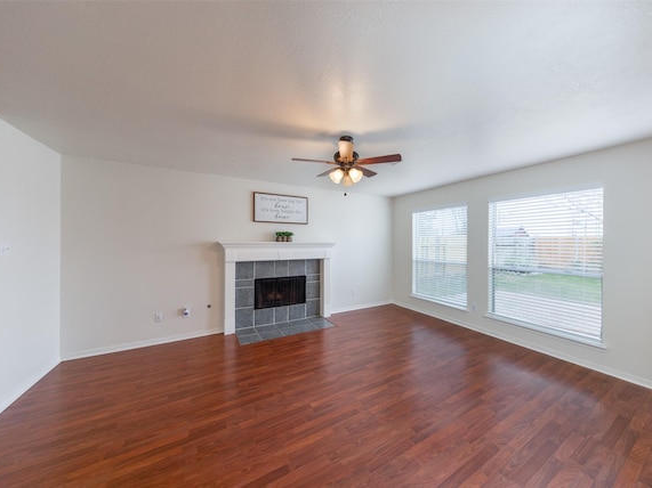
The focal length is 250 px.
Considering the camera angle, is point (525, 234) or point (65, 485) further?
point (525, 234)

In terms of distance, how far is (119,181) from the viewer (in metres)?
3.36

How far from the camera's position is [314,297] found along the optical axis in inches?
181

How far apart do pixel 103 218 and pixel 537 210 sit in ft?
17.9

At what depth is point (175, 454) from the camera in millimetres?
1713

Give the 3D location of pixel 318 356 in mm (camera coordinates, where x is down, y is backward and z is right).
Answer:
(1358, -3047, -73)

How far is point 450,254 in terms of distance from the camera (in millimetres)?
4291

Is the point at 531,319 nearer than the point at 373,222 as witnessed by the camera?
Yes

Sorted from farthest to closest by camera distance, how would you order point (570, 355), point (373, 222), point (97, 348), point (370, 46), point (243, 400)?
point (373, 222)
point (97, 348)
point (570, 355)
point (243, 400)
point (370, 46)

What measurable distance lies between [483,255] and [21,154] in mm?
5423

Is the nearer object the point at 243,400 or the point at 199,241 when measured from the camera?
the point at 243,400

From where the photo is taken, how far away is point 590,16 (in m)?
1.05

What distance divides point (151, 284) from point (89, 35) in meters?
2.94

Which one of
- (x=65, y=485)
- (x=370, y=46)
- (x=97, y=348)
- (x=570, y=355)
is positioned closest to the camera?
(x=370, y=46)

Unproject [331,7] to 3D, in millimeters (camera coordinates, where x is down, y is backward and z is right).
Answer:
(-1036, -1100, 33)

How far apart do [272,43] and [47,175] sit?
310 centimetres

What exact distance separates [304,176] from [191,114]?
6.19 ft

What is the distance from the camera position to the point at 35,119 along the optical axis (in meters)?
2.25

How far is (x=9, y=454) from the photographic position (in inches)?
70.0

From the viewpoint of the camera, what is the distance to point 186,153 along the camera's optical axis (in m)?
3.00

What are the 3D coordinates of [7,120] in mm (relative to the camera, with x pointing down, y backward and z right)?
(-1030, -2279, -2627)

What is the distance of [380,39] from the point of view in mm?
1250

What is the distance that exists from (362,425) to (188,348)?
99.5 inches
